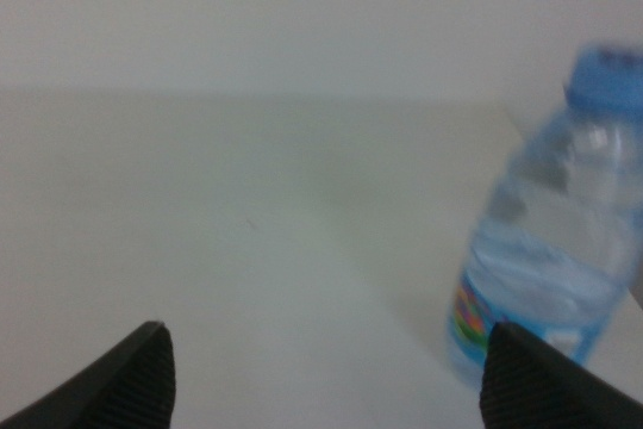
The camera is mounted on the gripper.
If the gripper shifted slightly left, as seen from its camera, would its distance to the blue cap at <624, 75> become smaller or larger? larger
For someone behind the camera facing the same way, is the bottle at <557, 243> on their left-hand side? no
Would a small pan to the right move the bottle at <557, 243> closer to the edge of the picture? no
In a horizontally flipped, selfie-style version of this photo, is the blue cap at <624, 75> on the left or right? left
